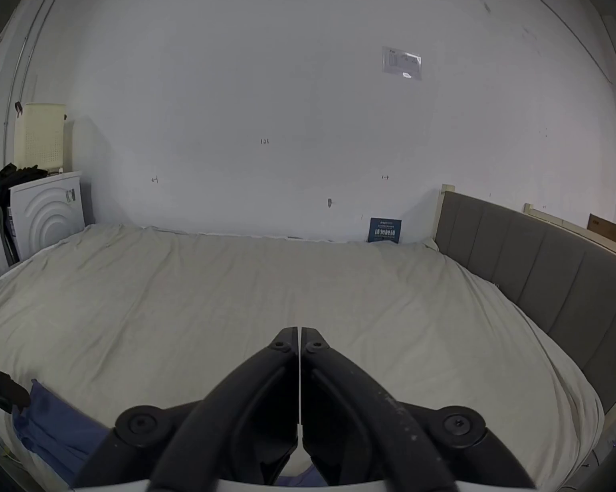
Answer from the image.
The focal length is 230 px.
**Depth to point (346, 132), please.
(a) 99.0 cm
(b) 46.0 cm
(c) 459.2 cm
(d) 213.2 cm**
a

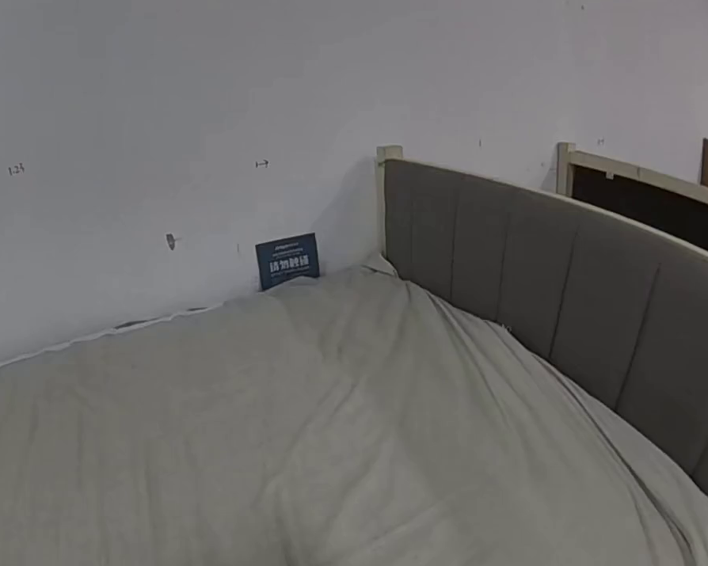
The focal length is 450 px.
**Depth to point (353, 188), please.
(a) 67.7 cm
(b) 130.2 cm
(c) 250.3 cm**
b

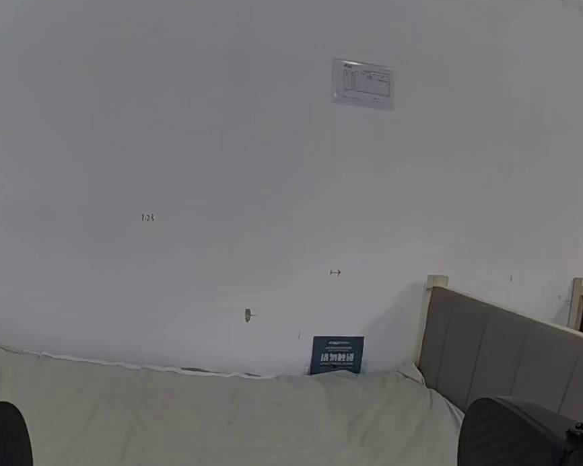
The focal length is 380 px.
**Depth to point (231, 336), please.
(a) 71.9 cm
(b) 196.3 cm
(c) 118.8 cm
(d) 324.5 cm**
c

